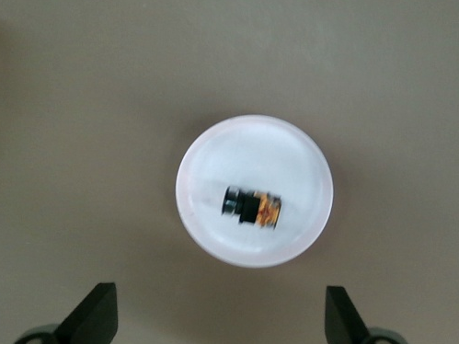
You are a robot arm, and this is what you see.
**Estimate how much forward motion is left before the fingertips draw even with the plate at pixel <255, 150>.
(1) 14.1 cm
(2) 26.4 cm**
(2) 26.4 cm

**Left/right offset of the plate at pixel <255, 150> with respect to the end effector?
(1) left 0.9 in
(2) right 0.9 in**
(2) right 0.9 in

